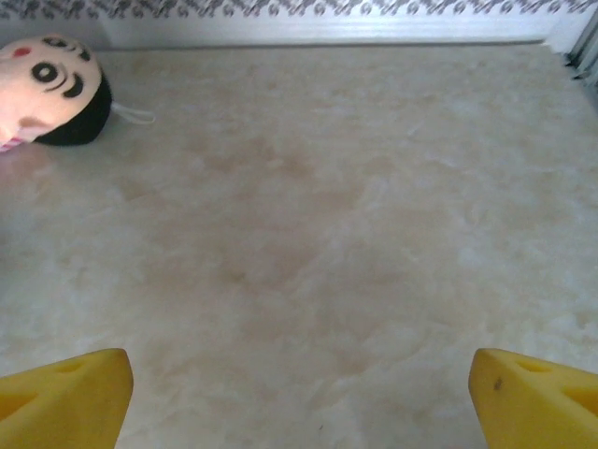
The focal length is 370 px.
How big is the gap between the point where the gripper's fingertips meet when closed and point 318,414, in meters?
0.176

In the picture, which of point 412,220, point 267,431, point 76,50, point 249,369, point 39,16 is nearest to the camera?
point 267,431

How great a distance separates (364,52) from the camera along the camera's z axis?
485 millimetres

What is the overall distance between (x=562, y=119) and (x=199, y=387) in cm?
45.7

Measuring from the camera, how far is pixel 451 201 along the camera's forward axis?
344mm

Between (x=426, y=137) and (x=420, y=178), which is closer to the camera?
(x=420, y=178)

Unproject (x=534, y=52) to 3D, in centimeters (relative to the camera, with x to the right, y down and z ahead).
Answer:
(31.0, -23.1, 47.8)

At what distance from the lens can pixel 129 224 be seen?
1.105 ft

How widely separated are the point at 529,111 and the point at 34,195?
0.536 m

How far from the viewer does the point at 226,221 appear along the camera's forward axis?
336 millimetres

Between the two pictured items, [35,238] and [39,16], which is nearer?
[35,238]

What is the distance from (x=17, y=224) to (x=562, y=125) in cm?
56.6

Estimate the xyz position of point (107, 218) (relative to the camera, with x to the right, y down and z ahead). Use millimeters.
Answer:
(-179, -9, 341)

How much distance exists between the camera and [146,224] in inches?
13.27

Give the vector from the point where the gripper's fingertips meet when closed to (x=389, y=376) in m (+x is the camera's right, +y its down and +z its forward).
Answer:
(0.063, 0.069, 0.164)

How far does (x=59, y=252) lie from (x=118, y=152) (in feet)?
0.406

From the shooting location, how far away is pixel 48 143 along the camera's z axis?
1.233 feet

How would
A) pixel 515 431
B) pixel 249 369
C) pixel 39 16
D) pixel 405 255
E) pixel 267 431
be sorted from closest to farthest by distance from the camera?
pixel 515 431, pixel 267 431, pixel 249 369, pixel 405 255, pixel 39 16

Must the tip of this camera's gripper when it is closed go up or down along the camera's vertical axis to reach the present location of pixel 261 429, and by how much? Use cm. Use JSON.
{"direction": "down", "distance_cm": 9.7}

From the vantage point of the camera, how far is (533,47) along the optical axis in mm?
485

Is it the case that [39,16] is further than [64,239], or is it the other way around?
[39,16]

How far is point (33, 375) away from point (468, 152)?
398mm

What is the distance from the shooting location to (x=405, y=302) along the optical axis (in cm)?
28.9

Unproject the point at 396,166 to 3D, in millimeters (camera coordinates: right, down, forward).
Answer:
(98, -63, 370)

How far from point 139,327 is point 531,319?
0.300 meters

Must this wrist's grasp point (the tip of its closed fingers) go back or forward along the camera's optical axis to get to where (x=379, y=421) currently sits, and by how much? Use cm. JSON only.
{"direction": "forward", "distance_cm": 14.9}

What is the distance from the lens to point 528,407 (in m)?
0.072
